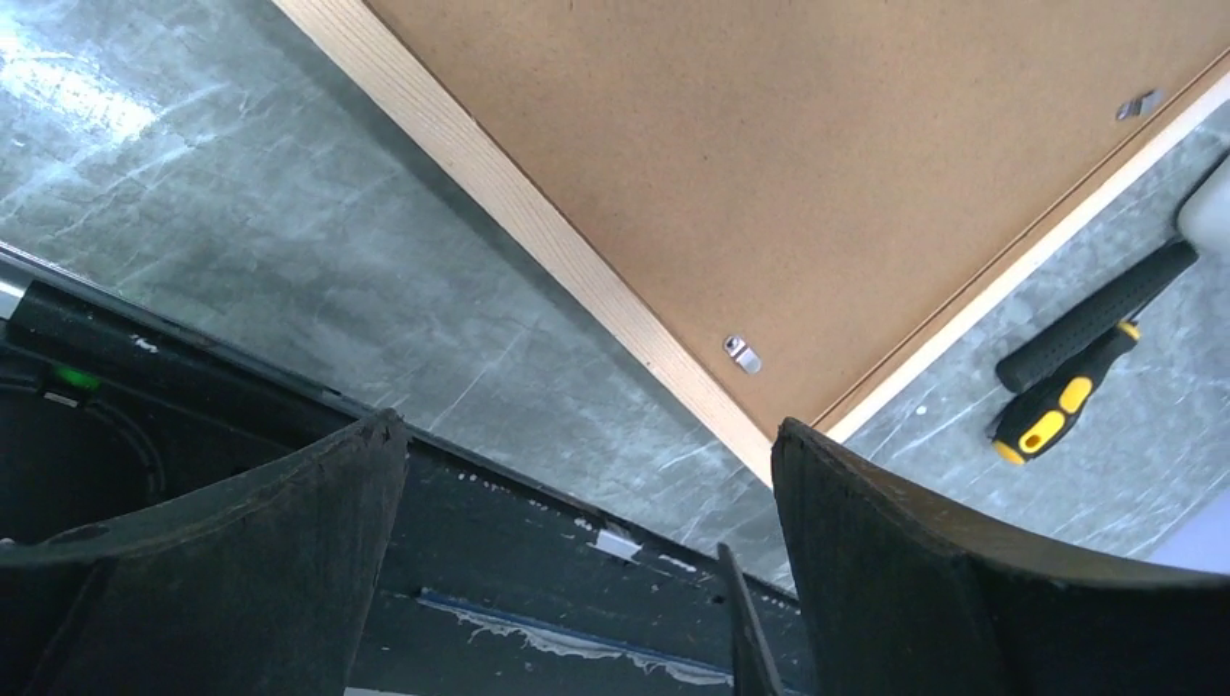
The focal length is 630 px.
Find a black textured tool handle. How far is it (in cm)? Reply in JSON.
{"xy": [1142, 282], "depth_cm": 34.4}
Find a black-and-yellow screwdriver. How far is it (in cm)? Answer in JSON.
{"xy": [1039, 413], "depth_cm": 35.7}
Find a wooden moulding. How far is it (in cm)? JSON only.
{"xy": [351, 35], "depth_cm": 15.3}
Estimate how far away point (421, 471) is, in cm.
23.6
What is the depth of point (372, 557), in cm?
12.9
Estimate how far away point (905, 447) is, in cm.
35.9
